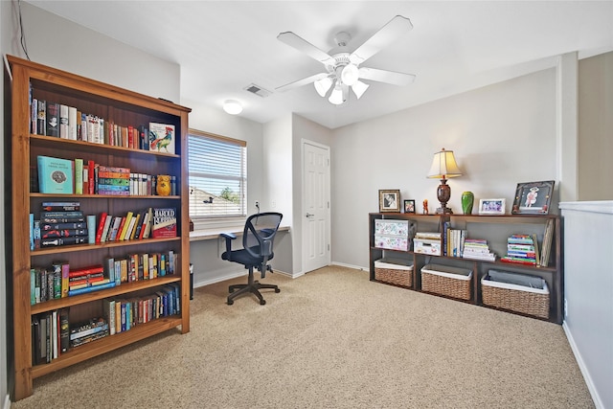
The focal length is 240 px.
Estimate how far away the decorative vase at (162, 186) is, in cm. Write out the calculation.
Edge pixels: (163, 174), (163, 196)
Physical span ≈ 18.3 cm
Span in the image = 196 - 174 = 22 px
Depth = focal length × physical span / span in the image = 240 × 18.3 / 22 = 199.6 cm
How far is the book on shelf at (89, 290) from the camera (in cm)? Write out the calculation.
Edge pixels: (68, 293), (115, 284)
Physical span ≈ 34.8 cm
Span in the image = √((115 - 68)² + (293 - 284)²) = 48 px
Depth = focal length × physical span / span in the image = 240 × 34.8 / 48 = 174.0 cm
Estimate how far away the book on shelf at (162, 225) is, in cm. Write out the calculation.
Edge pixels: (164, 208), (164, 238)
Physical span ≈ 25.8 cm
Span in the image = 238 - 208 = 30 px
Depth = focal length × physical span / span in the image = 240 × 25.8 / 30 = 206.4 cm
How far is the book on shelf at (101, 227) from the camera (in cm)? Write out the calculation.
Edge pixels: (104, 212), (96, 243)
Physical span ≈ 23.9 cm
Span in the image = √((104 - 96)² + (243 - 212)²) = 32 px
Depth = focal length × physical span / span in the image = 240 × 23.9 / 32 = 179.2 cm
